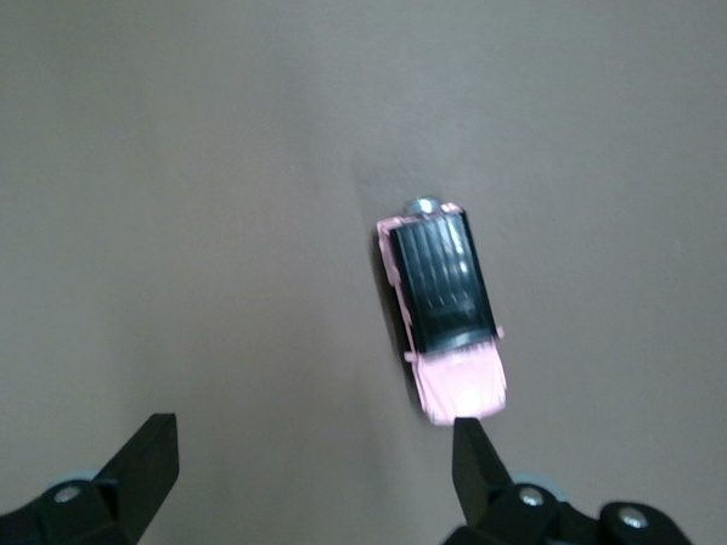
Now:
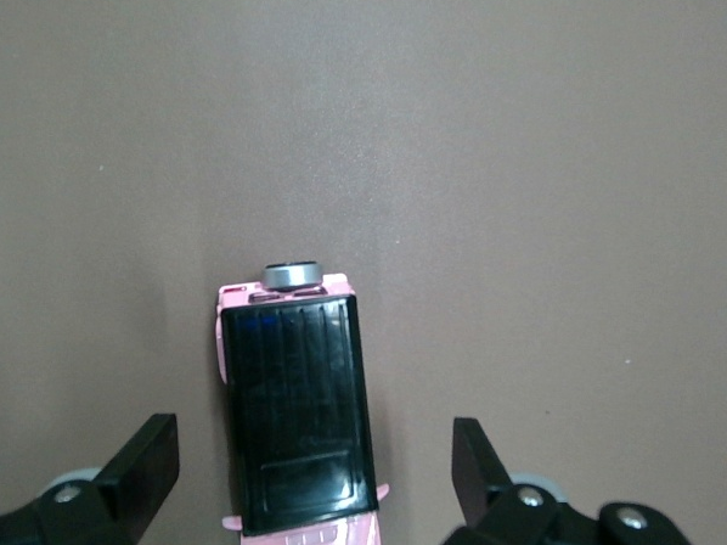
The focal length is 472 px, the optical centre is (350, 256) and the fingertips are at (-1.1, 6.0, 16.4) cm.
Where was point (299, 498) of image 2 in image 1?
[449, 333]
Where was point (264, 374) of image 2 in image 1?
[419, 262]
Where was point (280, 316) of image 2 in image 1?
[423, 228]
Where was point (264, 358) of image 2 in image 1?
[417, 253]
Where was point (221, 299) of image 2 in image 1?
[380, 228]
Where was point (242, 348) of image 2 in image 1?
[404, 248]
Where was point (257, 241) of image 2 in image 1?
[394, 194]
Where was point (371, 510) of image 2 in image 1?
[493, 337]
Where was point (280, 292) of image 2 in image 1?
[417, 216]
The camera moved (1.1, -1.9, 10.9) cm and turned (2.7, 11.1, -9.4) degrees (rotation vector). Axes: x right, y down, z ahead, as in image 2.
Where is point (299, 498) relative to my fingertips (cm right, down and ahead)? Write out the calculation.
In image 1: (449, 333)
Lens distortion: small
Corrected for the turn = (449, 333) rotated by (-2.7, -11.1, 9.4) degrees = (342, 362)
Shift in y = 362 - 498 = -136 px
Pixels from centre = 362 - 256 = 106 px
Depth = (focal length × move down - pixels from centre × move ahead) / shift = (472 × (-1.9) - 106 × 10.9) / (-136) = (-896.8 - 1155.4) / (-136) = -2052.2 / (-136) = 15.1 cm
Right of the camera = (x - centre x) × depth / focal length = (299 - 350) × 15.1 / 472 = -1.6 cm
Down from the camera = (y - centre y) × depth / focal length = (498 - 256) × 15.1 / 472 = 7.7 cm
From the fingertips = (right, down, depth) - fingertips = (-1.6, 7.7, 15.1) - (-1.1, 6.0, 16.4) = (-0.5, 1.7, -1.3) cm
Between the fingers? maybe
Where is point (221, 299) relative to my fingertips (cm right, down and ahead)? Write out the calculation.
In image 1: (380, 228)
Lens distortion: small
Corrected for the turn = (380, 228) rotated by (-2.7, -11.1, 9.4) degrees = (291, 248)
Shift in x = 291 - 221 = 70 px
Pixels from centre = 291 - 350 = -59 px
Depth = (focal length × move right - pixels from centre × move ahead) / shift = (472 × 1.1 - (-59) × 10.9) / 70 = (519.2 - (-643.1)) / 70 = 1162.3 / 70 = 16.6 cm
Right of the camera = (x - centre x) × depth / focal length = (221 - 350) × 16.6 / 472 = -4.5 cm
Down from the camera = (y - centre y) × depth / focal length = (299 - 256) × 16.6 / 472 = 1.5 cm
From the fingertips = (right, down, depth) - fingertips = (-4.5, 1.5, 16.6) - (-1.1, 6.0, 16.4) = (-3.4, -4.5, 0.2) cm
Between the fingers? no
